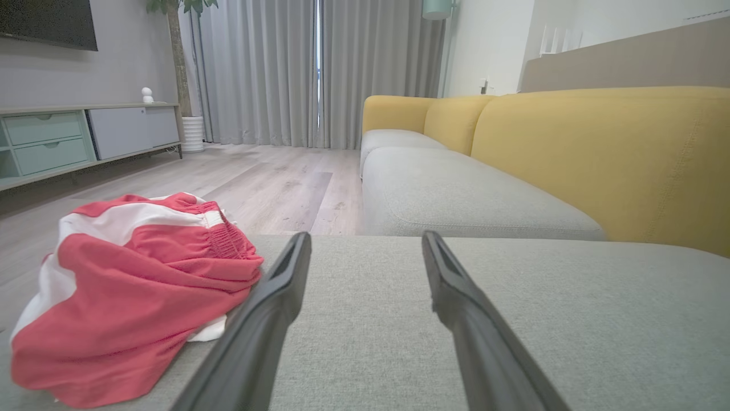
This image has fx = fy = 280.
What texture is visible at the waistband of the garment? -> Gathered, ribbed texture
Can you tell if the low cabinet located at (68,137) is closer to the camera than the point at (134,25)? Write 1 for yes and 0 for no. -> 1
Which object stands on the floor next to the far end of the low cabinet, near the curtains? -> A plant in a white pot
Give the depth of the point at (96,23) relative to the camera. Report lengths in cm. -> 194.9 centimetres
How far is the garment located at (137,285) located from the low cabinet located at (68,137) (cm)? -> 207.7 centimetres
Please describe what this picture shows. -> The picture shows a living room viewed from between two dark gripper fingers, with a crumpled red and white garment on a grey seat, a yellow and grey sofa, a low cabinet, a potted plant and grey curtains.
